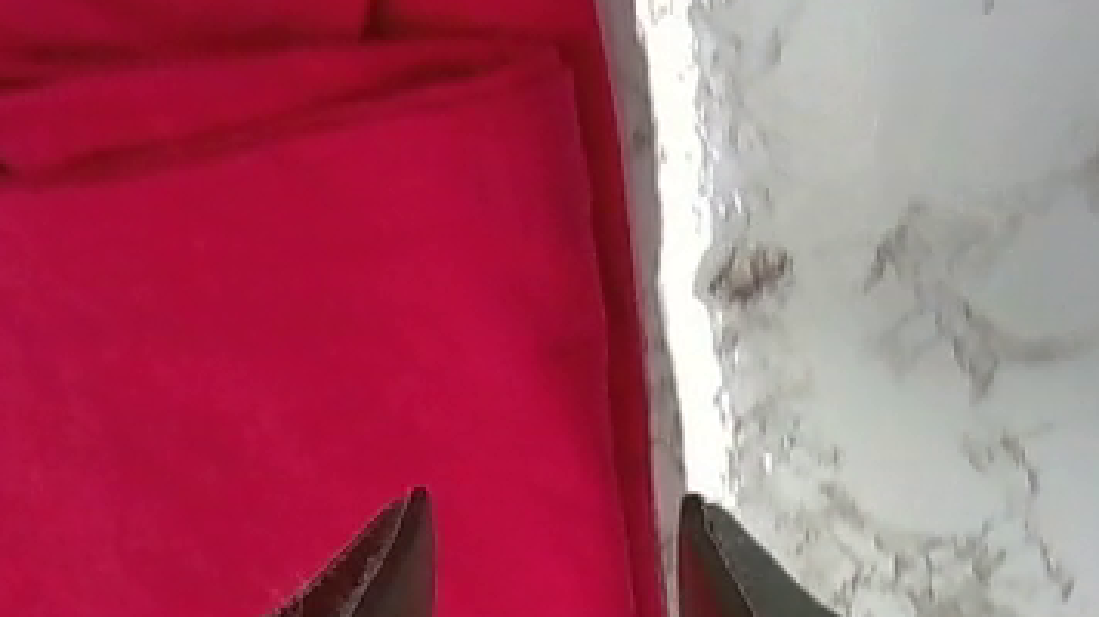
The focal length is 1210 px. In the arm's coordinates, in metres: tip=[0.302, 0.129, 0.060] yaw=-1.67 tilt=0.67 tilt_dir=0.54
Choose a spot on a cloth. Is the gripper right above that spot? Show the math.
Cloth: pixel (239, 239)
Spot straight below the gripper: (689, 400)
Error right in the picture ~ -0.077 m
Error up in the picture ~ 0.022 m
Picture right, in the arm's axes = (cos(yaw), sin(yaw)) = (cos(-1.67), sin(-1.67)) = (-0.099, -0.995)
Picture up, in the arm's axes = (-sin(yaw), cos(yaw)) = (0.995, -0.099)
Move = error right * picture right + error up * picture up = -0.077 * (-0.099, -0.995) + 0.022 * (0.995, -0.099) = (0.030, 0.074) m
New position = tip + move = (0.302, 0.129) + (0.030, 0.074) = (0.332, 0.203) m
Distance to move = sqrt(0.030**2 + 0.074**2) = 0.080 m
Lined up (within 0.02 m)? 0.080 >= 0.02, so no
